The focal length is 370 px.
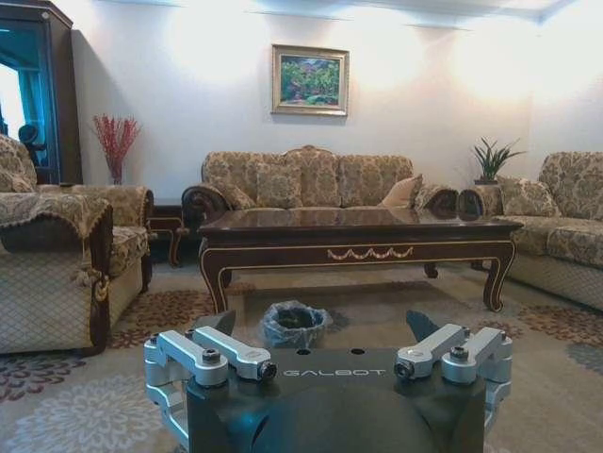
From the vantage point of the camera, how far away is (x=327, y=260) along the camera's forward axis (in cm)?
187.5

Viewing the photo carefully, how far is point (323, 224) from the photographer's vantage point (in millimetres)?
1861

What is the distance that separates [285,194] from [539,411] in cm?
255.7

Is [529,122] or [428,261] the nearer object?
[428,261]

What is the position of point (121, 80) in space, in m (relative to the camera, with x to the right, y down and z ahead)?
(-1.715, -1.418, 3.470)

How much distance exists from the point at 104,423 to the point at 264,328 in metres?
0.563

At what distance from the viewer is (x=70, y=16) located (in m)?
3.323

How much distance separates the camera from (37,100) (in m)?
3.081

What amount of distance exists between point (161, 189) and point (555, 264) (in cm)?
331.8

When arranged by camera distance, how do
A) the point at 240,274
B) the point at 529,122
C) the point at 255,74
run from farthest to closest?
the point at 529,122, the point at 255,74, the point at 240,274

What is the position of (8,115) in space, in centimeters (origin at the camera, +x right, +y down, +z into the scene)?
(-246.9, -96.8, 308.0)

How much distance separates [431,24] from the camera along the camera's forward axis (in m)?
3.917

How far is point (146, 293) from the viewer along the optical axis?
2361 mm

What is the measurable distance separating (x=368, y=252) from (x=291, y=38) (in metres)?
2.741

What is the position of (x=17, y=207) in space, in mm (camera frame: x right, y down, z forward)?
(-1002, -85, 1290)

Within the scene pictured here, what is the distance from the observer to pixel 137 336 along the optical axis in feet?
5.755

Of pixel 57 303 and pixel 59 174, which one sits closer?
pixel 57 303

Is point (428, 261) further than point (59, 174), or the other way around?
point (59, 174)

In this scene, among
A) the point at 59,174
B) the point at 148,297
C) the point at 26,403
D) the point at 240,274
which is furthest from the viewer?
the point at 59,174

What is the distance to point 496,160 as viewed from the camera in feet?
12.890

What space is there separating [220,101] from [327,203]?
1454 mm

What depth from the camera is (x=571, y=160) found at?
2.858 m

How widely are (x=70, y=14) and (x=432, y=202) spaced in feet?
11.944
